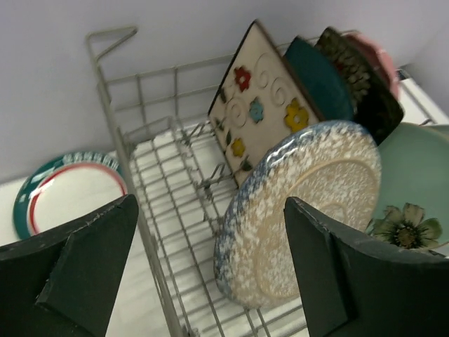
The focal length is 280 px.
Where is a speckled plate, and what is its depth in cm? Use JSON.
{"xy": [326, 165], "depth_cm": 29.1}
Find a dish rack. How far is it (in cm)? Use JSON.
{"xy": [184, 189], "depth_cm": 49.5}
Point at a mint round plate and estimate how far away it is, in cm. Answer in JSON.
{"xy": [410, 219], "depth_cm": 42.0}
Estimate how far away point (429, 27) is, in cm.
64.1
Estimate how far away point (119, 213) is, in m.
0.125
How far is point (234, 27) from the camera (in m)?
0.418
